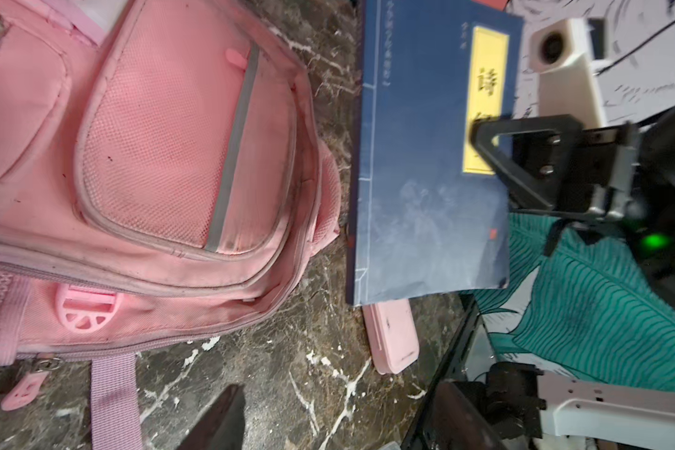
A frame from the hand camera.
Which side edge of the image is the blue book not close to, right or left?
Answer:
left
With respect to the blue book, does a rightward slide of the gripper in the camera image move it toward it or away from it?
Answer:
toward it
